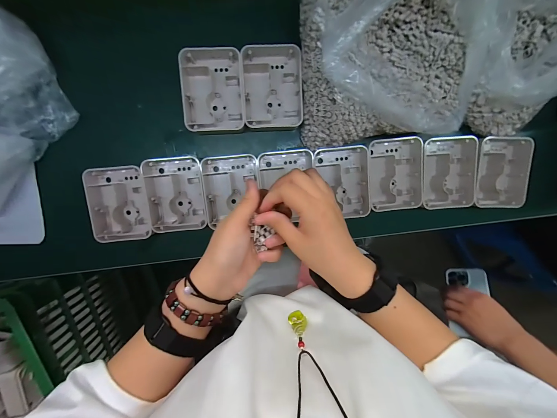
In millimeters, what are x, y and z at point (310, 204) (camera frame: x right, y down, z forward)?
(28, -4, 213)

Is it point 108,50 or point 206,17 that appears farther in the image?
point 206,17

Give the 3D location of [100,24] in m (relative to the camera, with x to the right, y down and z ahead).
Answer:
(-0.319, -0.331, 0.433)

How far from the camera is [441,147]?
0.462 m

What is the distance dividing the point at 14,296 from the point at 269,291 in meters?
0.442

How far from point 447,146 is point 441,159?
39 mm

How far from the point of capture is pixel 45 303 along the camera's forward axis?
18.69 inches

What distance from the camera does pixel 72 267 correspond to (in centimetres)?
49.2

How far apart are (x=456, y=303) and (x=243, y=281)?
479 mm

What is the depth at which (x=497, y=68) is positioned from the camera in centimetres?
36.1

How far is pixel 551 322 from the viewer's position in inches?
53.88

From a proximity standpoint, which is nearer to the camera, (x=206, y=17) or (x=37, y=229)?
(x=37, y=229)

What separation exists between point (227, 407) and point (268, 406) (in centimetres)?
2.7

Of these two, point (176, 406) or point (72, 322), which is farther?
point (72, 322)

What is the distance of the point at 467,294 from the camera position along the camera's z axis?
481 millimetres

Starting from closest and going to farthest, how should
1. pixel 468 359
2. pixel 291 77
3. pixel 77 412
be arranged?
pixel 77 412 < pixel 468 359 < pixel 291 77

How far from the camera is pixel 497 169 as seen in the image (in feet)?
1.464

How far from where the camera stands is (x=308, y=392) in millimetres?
171

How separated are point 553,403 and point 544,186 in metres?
0.515

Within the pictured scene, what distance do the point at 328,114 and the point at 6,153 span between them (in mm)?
513

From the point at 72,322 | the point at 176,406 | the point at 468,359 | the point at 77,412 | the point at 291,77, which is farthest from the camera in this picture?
the point at 72,322

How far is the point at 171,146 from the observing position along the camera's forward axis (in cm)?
44.4

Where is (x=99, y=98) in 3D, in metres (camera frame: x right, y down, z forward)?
(-0.317, -0.195, 0.427)
